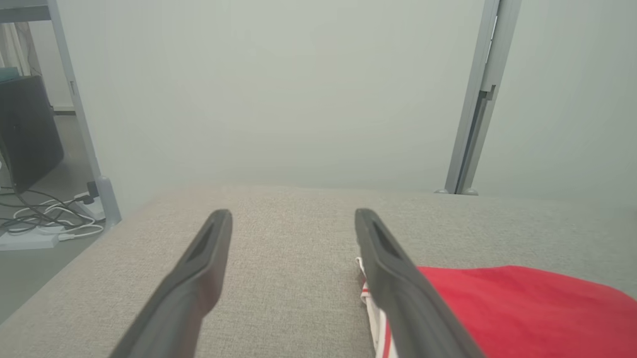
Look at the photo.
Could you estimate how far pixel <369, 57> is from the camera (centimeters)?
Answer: 69.5 cm.
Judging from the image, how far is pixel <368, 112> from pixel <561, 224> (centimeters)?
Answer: Best guess: 44.3 cm.
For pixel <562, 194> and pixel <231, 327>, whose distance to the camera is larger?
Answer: Pixel <562, 194> is further away.
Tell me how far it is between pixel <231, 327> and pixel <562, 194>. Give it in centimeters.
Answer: Roughly 90.6 cm.
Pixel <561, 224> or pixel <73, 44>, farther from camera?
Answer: Pixel <73, 44>, I'd say.
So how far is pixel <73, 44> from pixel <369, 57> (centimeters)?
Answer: The distance is about 70.5 cm.
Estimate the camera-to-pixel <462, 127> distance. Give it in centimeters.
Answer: Depth: 76.2 cm.
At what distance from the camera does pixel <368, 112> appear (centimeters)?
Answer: Roughly 74.9 cm from the viewpoint.
